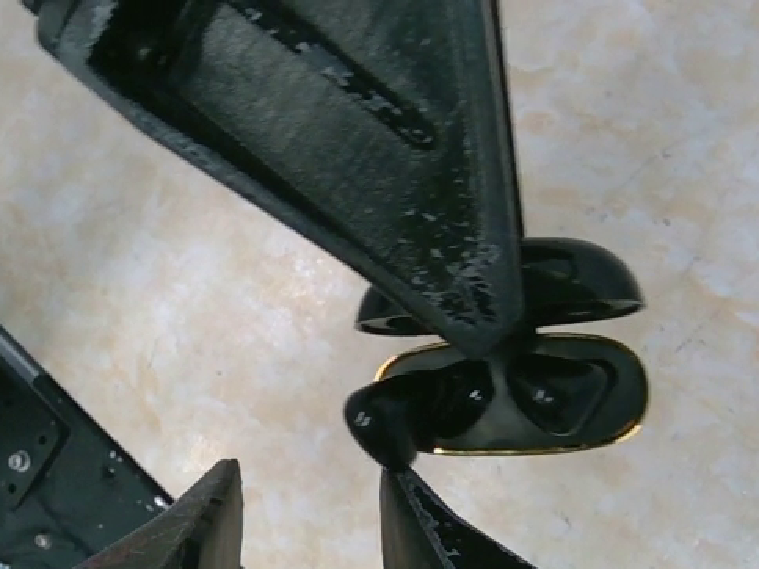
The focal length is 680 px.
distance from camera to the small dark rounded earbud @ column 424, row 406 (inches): 5.3
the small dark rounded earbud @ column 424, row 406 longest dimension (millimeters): 29
